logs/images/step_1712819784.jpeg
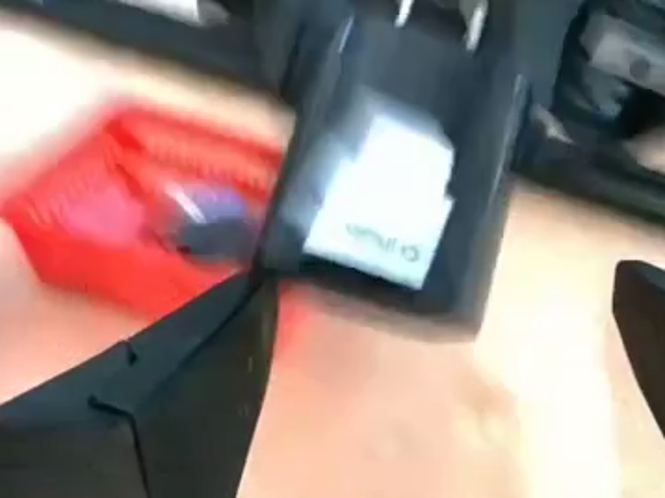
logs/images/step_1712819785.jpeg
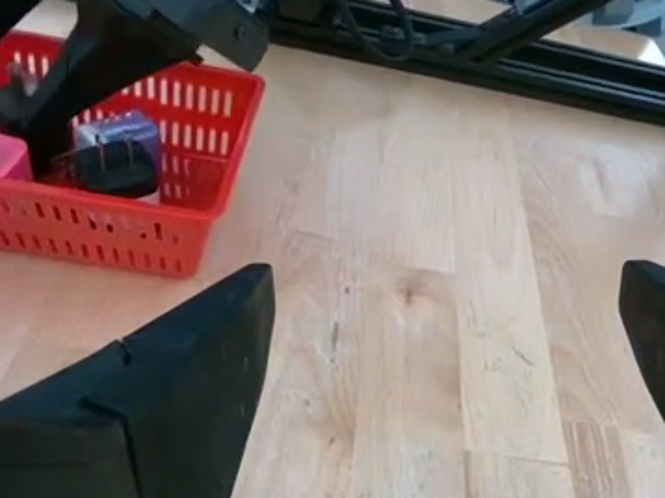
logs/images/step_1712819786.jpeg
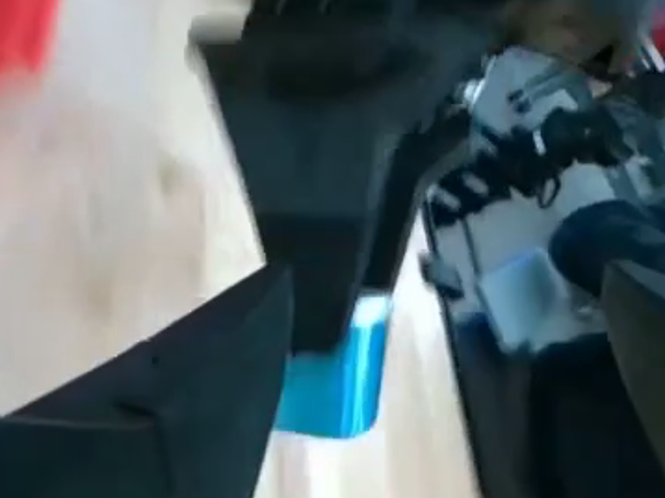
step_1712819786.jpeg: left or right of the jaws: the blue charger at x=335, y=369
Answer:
I'm going with left.
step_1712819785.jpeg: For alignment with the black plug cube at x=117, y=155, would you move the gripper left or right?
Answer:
Going by the photo, left.
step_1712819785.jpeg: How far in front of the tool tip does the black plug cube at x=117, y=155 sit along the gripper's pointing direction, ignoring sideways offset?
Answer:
Roughly 176 millimeters.
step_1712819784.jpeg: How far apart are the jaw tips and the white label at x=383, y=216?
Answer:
The white label at x=383, y=216 is 19 millimeters away.
